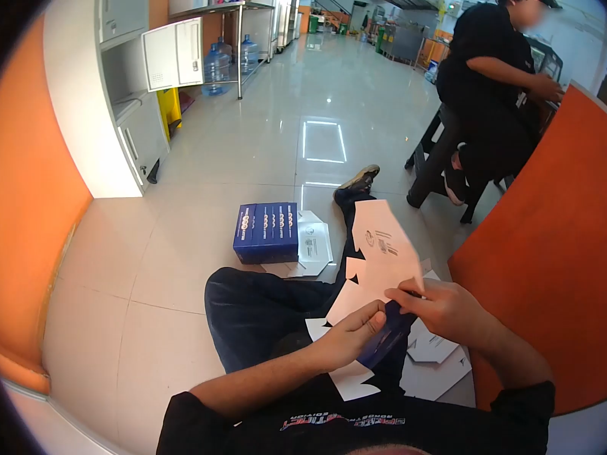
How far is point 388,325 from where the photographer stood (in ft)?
0.94

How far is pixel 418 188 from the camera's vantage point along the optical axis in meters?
0.97

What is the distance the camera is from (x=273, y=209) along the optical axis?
79.2 cm

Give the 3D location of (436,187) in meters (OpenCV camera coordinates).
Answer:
(0.586, -0.180, 0.900)

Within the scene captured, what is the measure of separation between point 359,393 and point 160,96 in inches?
61.74

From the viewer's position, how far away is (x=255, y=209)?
2.597 feet

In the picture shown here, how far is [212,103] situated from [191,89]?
0.978ft

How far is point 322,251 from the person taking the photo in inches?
33.32

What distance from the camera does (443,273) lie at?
31.47 inches

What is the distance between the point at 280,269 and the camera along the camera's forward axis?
784 millimetres

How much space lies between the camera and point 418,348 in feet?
1.95

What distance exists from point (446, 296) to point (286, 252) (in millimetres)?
564

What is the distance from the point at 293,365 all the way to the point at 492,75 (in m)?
0.97

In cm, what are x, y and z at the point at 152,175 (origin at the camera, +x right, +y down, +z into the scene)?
(-80.1, -27.0, 101.9)

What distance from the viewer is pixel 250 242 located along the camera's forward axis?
2.347 feet

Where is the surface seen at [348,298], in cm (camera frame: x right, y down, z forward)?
(9.9, 15.8, 49.4)
